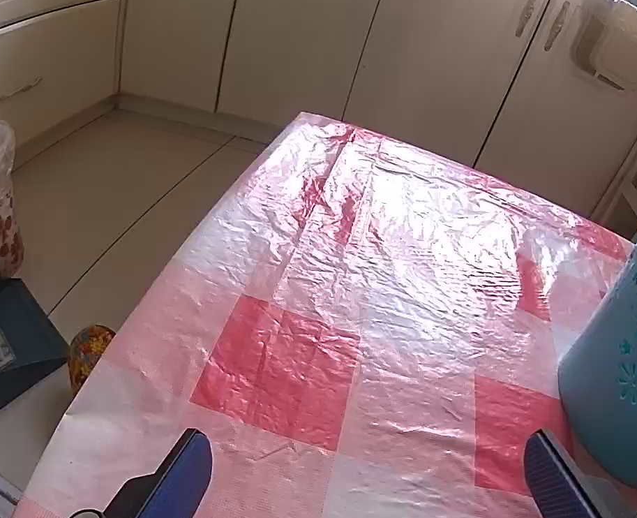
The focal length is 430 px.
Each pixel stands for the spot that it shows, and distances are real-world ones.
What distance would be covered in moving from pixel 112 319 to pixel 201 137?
69.5 centimetres

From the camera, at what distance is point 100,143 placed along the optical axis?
109.2 centimetres

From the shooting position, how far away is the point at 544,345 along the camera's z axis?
0.669 feet

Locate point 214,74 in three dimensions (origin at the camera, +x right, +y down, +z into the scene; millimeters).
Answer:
(-301, -527, 1119)

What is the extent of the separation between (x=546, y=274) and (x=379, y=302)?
137 millimetres

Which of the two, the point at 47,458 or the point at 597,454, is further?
the point at 597,454

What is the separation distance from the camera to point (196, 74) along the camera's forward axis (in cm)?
113.2

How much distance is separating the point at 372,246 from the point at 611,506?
7.11 inches

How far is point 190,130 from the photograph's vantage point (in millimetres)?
1222

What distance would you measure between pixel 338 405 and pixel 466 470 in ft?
0.181

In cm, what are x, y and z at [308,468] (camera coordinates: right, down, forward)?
(-0.4, 6.8, 13.0)

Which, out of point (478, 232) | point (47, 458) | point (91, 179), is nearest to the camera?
point (47, 458)

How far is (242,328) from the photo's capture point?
16.8cm

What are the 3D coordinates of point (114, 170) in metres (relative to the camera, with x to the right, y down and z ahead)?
(-0.526, -0.238, 1.003)

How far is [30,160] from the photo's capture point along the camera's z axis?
3.212 feet

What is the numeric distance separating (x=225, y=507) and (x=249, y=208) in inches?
5.85

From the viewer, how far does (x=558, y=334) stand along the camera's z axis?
8.40 inches

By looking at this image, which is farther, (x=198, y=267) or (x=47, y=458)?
(x=198, y=267)

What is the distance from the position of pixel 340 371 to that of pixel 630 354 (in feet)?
0.394

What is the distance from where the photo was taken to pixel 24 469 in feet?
1.450

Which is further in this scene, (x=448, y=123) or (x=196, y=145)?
(x=196, y=145)

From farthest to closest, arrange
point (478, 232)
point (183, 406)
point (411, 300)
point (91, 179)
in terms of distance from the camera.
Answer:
point (91, 179), point (478, 232), point (411, 300), point (183, 406)

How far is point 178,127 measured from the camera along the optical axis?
1.226 meters
